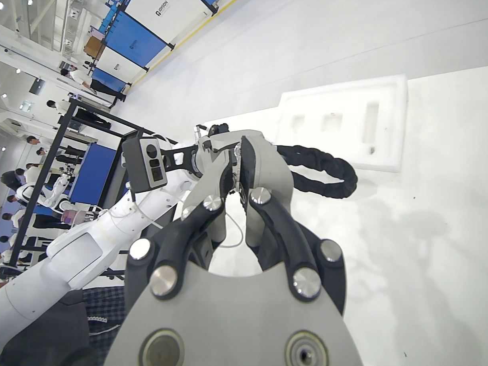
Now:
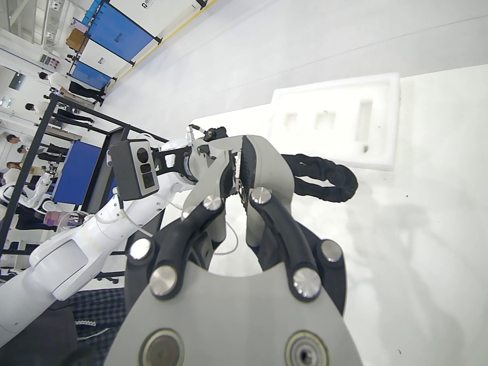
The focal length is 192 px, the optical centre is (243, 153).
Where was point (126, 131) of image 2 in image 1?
[140, 134]
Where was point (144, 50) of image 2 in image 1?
[158, 56]
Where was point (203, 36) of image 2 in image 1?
[214, 42]
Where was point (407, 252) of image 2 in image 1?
[415, 254]
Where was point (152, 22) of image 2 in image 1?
[165, 29]
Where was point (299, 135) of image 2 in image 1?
[307, 137]
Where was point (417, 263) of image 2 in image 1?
[425, 264]
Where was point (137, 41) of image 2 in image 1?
[151, 47]
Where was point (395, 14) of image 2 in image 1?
[406, 15]
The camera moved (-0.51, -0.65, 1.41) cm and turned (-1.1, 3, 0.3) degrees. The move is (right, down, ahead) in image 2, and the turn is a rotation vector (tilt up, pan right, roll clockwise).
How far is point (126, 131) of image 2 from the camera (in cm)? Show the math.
Match in image 1: (140, 134)
Lens distortion: small
With the camera's turn undone = (140, 134) rotated by (1.1, -3, -0.3) degrees = (126, 130)
Disparity in y = 130 - 131 = -1 px, too small to triangulate
Depth ≈ 110.5 cm
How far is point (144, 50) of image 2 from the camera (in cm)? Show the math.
Match in image 1: (158, 56)
Lens distortion: small
With the camera's turn undone = (158, 56) rotated by (1.1, -3, -0.3) degrees = (144, 49)
Disparity in y = 49 - 50 = -1 px, too small to triangulate
Depth ≈ 467.0 cm
